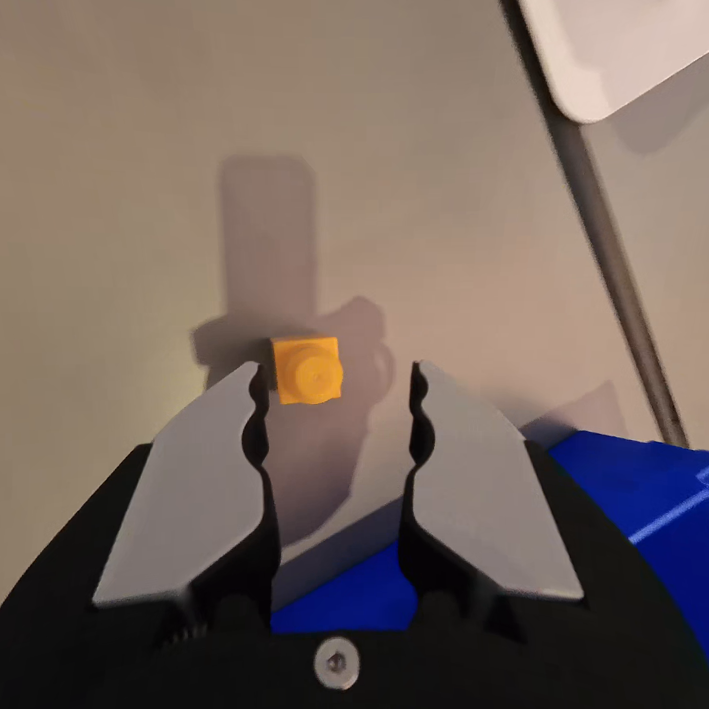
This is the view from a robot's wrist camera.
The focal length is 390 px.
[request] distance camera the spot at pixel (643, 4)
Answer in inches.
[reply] 10.4 in
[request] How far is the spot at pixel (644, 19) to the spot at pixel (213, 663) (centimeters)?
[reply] 37.9 cm
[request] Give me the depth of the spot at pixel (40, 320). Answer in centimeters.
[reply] 19.5 cm
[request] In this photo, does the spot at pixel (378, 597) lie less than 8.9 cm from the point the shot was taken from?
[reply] No
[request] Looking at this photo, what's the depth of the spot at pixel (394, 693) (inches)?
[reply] 1.7 in
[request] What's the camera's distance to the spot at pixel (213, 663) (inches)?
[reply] 1.8 in
